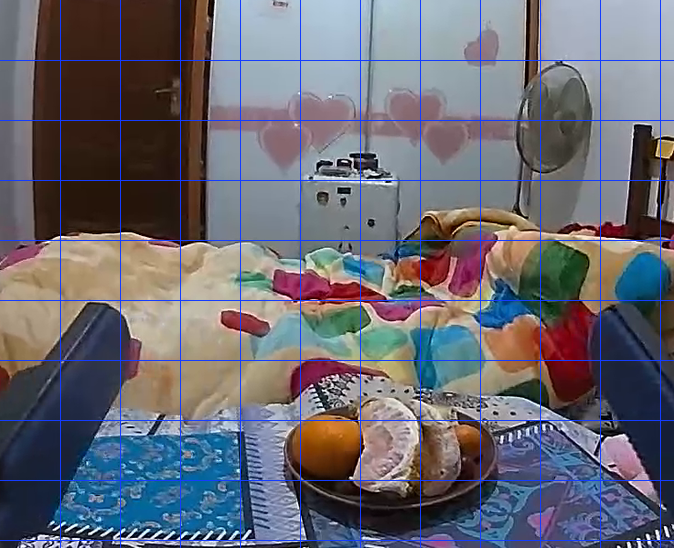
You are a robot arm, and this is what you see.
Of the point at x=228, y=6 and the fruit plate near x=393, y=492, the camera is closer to the fruit plate near x=393, y=492.
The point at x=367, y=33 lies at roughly 2.23 m from the camera.
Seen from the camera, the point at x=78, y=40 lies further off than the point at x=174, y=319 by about 1.62 m.
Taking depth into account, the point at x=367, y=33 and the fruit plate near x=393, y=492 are 2.16 m apart.
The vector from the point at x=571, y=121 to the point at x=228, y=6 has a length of 1.46 m.
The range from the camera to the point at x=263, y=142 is 2.29 m.
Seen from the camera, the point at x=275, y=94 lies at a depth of 2.24 m.
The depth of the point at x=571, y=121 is 1.96 m.
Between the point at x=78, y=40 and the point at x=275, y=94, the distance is 1.20 m.
